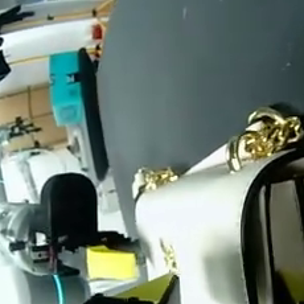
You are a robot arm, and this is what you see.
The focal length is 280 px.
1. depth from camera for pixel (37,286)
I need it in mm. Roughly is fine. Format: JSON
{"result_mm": 350}
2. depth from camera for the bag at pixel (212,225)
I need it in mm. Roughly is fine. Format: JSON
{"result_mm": 101}
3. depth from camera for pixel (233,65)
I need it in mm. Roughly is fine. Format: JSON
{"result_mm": 159}
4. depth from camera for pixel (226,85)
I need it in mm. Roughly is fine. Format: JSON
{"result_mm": 170}
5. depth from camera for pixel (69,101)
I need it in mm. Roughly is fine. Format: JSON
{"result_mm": 1390}
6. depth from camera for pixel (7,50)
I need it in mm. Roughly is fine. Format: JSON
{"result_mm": 3038}
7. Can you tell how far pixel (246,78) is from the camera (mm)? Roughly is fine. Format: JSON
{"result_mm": 148}
